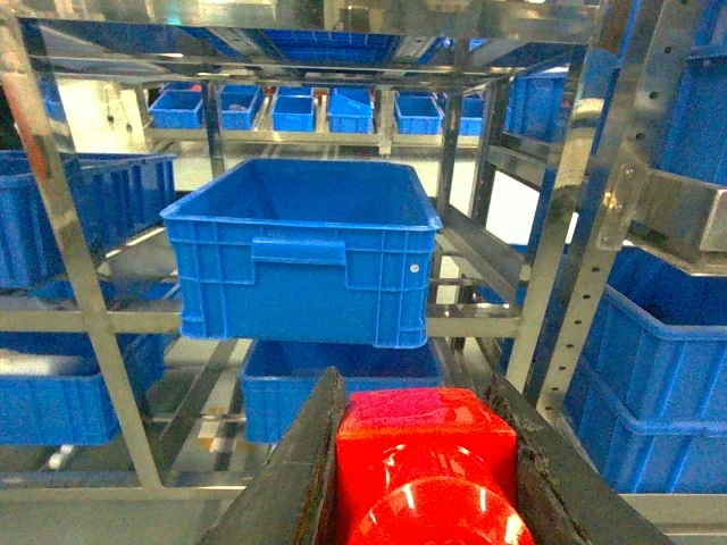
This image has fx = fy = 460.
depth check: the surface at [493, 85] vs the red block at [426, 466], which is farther The surface at [493, 85].
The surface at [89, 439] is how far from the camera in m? Approx. 0.959 m.
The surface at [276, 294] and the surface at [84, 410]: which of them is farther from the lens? The surface at [84, 410].
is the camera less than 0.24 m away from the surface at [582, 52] Nope.
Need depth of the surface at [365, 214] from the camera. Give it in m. Approx. 0.904 m.
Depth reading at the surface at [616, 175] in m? Approx. 0.614 m.
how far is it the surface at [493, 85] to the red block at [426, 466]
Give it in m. Approx. 1.228 m.
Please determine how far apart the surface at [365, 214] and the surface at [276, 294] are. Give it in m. Approx. 0.402 m.
